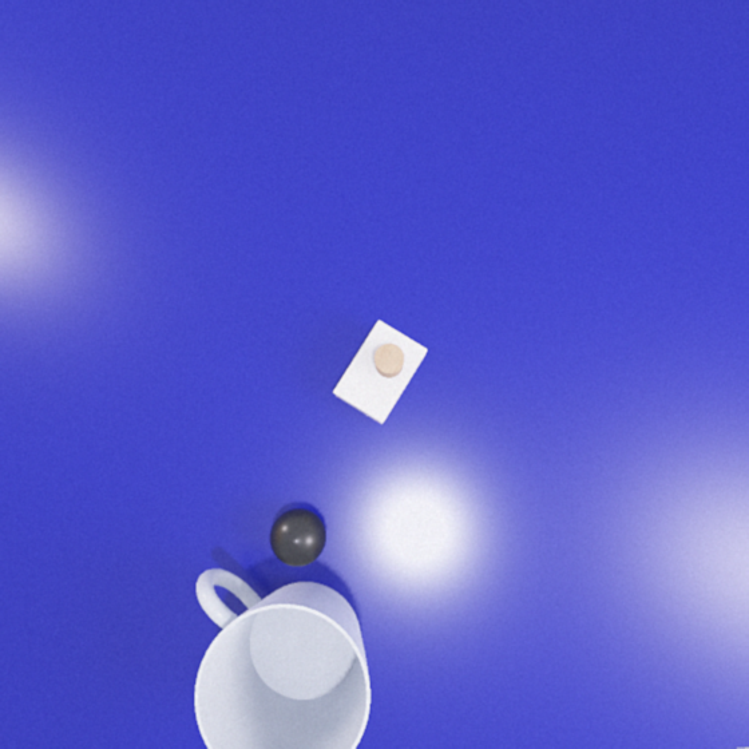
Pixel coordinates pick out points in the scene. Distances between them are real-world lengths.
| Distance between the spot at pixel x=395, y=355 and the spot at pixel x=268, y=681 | 248 millimetres |
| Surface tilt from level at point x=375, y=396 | 0° |
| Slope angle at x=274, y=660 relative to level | 0° |
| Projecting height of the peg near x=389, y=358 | 28 millimetres |
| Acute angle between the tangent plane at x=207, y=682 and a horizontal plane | 86° |
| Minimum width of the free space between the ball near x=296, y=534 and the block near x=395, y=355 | 79 millimetres |
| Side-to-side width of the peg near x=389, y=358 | 20 millimetres |
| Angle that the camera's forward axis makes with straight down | 7° |
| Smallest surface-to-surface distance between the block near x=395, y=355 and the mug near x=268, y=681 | 121 millimetres |
